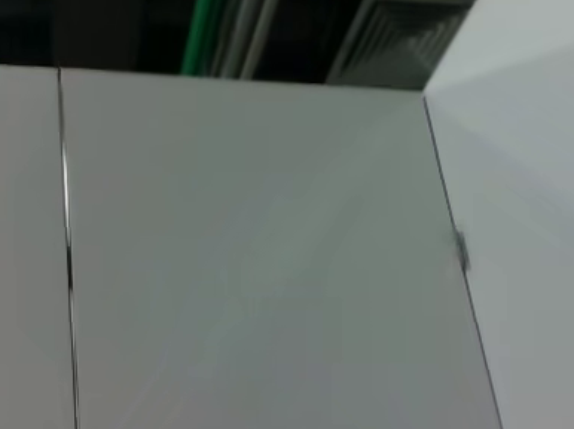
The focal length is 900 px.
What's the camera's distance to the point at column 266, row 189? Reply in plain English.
Relative to the camera, the point at column 266, row 189 sits at a depth of 36.4 in.
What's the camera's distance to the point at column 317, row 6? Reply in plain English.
Relative to the camera, the point at column 317, row 6 sits at a depth of 127.6 in.
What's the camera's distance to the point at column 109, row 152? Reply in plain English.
Relative to the camera, the point at column 109, row 152 sits at a depth of 35.2 in.
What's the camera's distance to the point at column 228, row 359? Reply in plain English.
Relative to the camera, the point at column 228, row 359 sits at a depth of 32.3 in.
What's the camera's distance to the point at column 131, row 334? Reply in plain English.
Relative to the camera, the point at column 131, row 334 sits at a depth of 31.8 in.
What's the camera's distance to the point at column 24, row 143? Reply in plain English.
Relative to the camera, the point at column 24, row 143 sits at a depth of 34.4 in.
